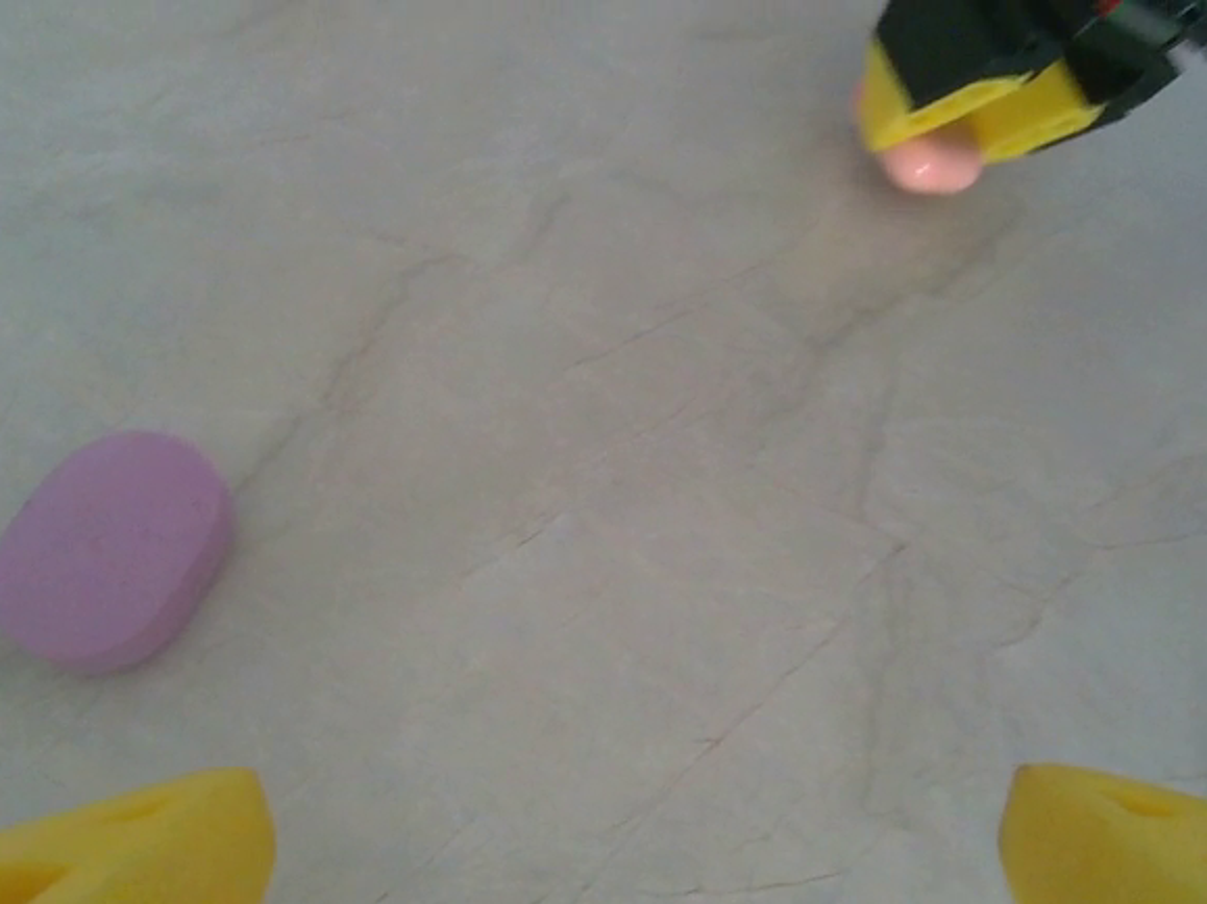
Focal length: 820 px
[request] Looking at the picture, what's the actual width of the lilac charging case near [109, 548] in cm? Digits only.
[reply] 5
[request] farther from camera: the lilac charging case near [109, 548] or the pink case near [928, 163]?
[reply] pink case
